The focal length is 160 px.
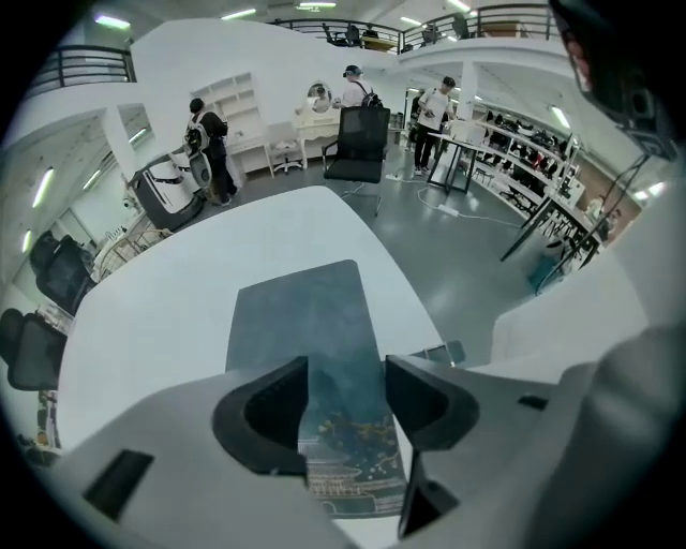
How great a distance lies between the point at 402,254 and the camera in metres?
1.30

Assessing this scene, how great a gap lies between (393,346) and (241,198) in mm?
2858

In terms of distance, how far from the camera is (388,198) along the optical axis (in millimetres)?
1861

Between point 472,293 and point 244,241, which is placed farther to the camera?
point 472,293

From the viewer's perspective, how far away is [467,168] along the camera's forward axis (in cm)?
265.0

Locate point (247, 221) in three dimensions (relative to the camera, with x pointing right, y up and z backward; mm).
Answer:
(-203, 112, -295)

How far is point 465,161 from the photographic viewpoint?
8.154 ft

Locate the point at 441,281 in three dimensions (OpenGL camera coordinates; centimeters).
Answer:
(73.6, -4.7, -113.3)

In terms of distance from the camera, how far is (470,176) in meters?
1.74

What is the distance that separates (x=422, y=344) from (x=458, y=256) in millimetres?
1481

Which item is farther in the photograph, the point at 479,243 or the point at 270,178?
the point at 270,178

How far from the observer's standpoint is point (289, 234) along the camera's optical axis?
0.26m

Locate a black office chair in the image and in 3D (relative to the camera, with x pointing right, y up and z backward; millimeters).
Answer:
(356, 141), at (108, 1291, -1283)

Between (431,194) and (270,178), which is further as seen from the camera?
(270,178)

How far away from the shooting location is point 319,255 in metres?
0.22

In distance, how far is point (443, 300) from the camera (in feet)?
3.41

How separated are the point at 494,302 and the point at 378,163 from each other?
1.60m

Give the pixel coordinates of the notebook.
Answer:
(306, 316)

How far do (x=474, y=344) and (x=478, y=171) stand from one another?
3873mm
